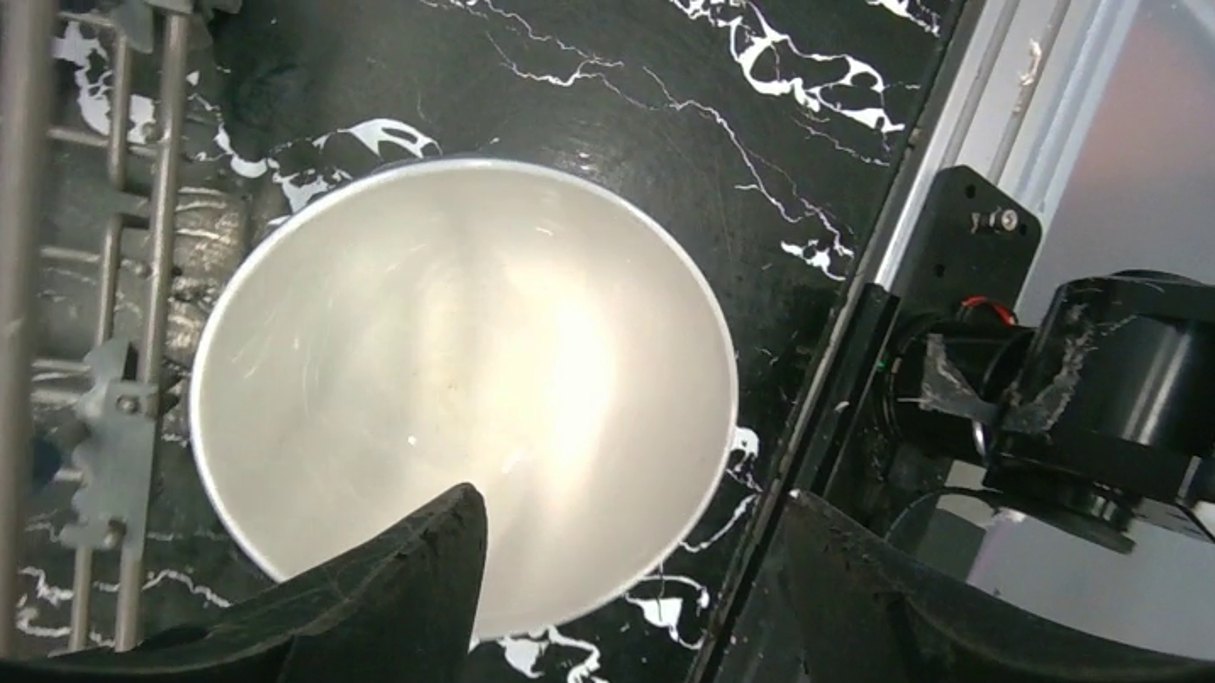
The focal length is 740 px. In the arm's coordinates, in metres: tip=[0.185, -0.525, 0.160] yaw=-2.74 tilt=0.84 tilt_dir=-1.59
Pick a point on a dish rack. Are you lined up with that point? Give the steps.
Dish rack: pixel (95, 453)
Spot straight below the gripper: (533, 444)
Offset right in the image ~ -0.122 m
Offset up in the image ~ -0.005 m
Image right, in the arm's axes = (cos(yaw), sin(yaw)) = (cos(-2.74), sin(-2.74)) = (-0.920, -0.391)
Image up, in the arm's axes = (-sin(yaw), cos(yaw)) = (0.391, -0.920)
Move = offset right * image right + offset up * image up = -0.122 * (-0.920, -0.391) + (-0.005) * (0.391, -0.920) = (0.110, 0.052) m
Target = tip + move = (0.185, -0.525) + (0.110, 0.052) = (0.295, -0.473) m
Distance to move = sqrt(0.110**2 + 0.052**2) = 0.122 m
Lined up (within 0.02 m)? 0.122 >= 0.02, so no
